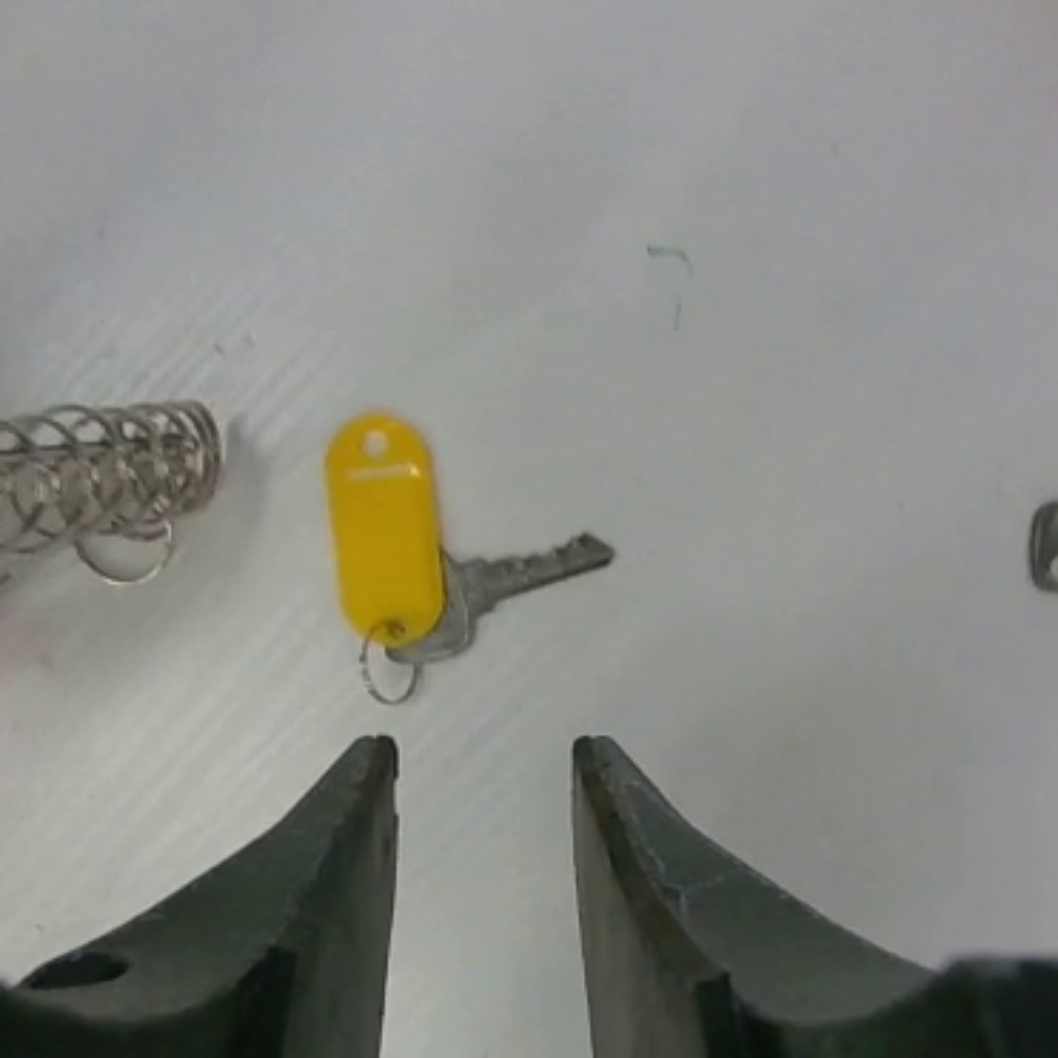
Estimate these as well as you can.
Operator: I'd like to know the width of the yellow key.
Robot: 2.2 cm
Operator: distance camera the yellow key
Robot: 23.6 cm
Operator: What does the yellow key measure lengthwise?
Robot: 4.9 cm
